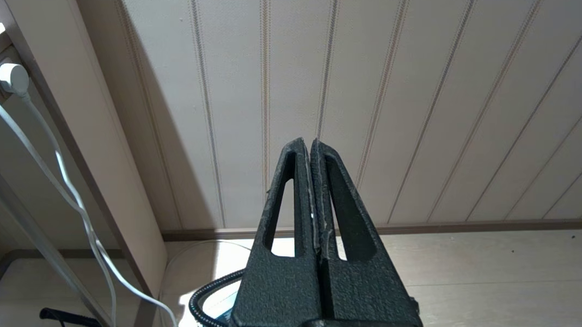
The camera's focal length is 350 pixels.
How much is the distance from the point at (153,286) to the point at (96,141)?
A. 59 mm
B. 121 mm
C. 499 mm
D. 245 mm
C. 499 mm
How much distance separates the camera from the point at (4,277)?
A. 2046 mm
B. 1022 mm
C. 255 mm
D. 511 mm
B. 1022 mm
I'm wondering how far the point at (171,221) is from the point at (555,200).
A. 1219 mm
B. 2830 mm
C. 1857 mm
A. 1219 mm
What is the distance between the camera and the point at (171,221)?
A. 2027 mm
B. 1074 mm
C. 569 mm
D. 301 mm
B. 1074 mm
